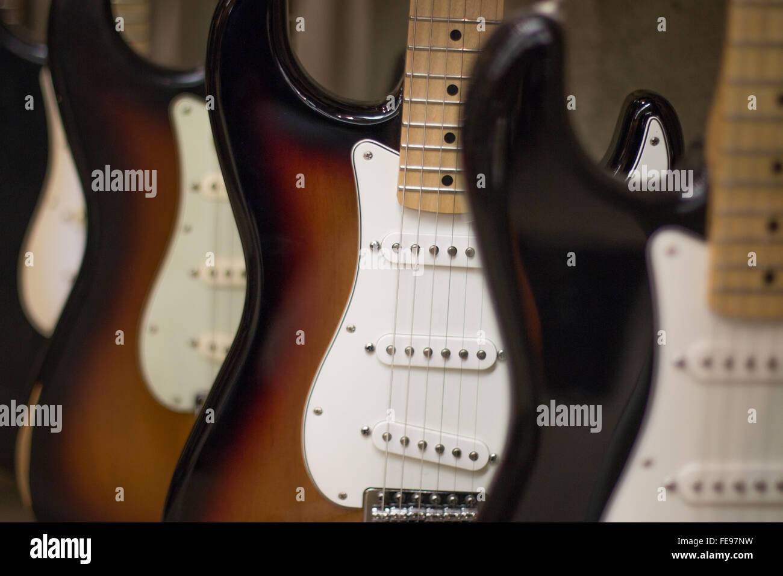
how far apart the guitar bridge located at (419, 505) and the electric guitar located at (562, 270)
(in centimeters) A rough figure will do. 17 cm
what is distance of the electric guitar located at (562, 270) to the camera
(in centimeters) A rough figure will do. 46 cm
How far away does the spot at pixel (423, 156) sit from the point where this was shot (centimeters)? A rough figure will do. 55 cm
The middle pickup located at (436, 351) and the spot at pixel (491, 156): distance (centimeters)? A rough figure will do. 15 cm
